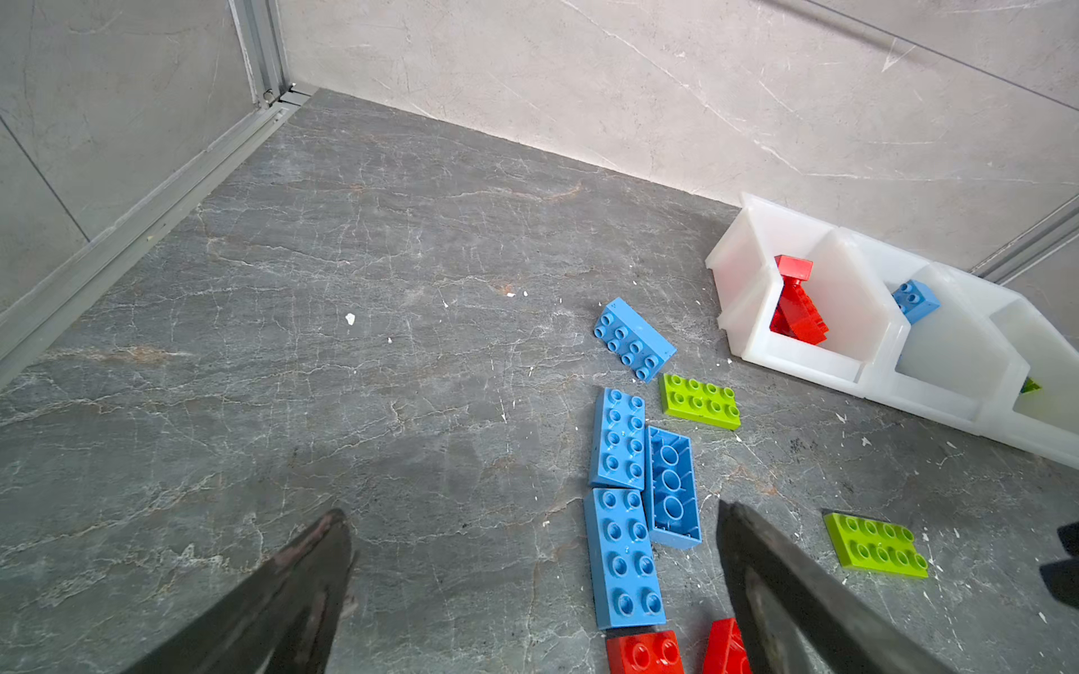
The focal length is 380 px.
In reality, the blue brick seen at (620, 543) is 3.5 cm wide.
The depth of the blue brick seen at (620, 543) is 21.6 cm.
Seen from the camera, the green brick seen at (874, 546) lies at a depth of 26.8 cm.
